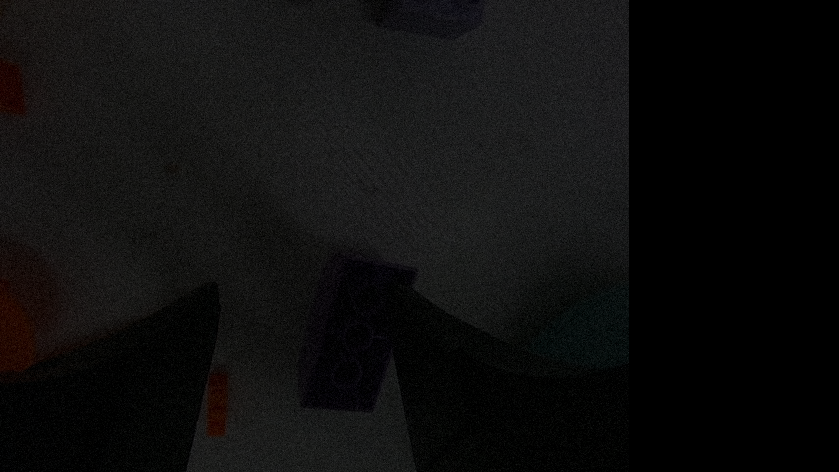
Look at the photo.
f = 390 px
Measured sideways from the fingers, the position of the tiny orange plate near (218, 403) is 3.6 cm left.
